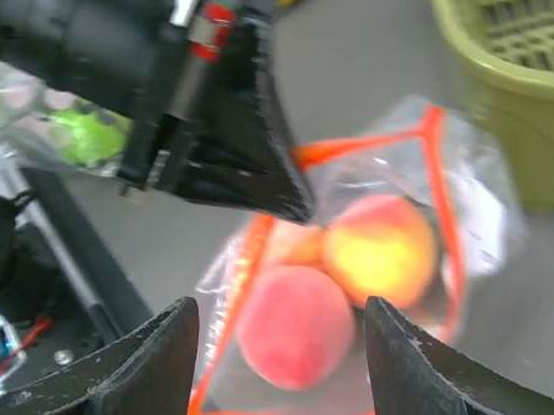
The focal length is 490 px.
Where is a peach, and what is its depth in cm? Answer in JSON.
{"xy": [295, 328], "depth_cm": 28.9}
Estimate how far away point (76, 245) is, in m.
0.52
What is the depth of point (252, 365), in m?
0.29
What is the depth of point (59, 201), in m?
0.56
